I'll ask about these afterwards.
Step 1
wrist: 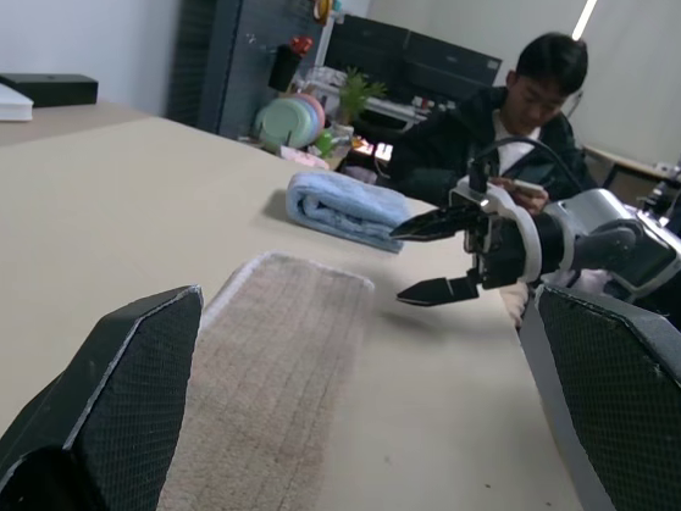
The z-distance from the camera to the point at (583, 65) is 100.1 cm.
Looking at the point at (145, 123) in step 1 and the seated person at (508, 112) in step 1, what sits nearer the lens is the point at (145, 123) in step 1.
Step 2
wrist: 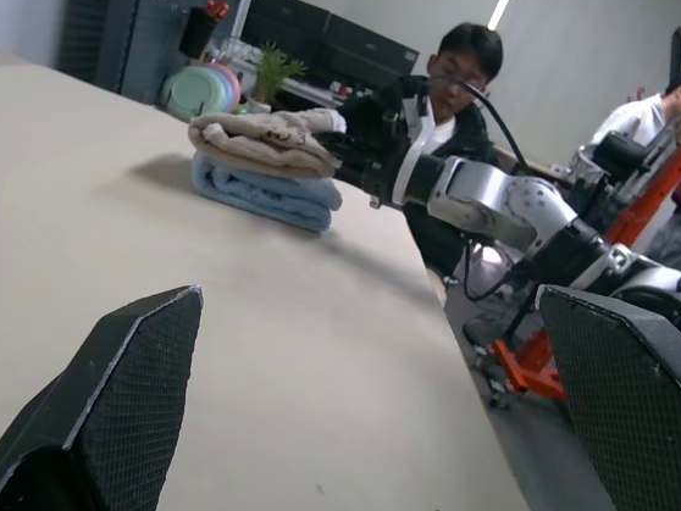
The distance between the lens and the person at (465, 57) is 103.8 cm.
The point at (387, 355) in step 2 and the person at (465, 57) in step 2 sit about 89.1 cm from each other.
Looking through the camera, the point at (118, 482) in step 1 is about 6.3 cm away.
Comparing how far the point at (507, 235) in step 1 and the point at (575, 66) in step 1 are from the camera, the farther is the point at (575, 66) in step 1.
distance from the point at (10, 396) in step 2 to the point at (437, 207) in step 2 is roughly 36.9 cm
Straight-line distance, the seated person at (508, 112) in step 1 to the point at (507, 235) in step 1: 84.0 cm.
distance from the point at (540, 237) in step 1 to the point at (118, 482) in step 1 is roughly 35.7 cm
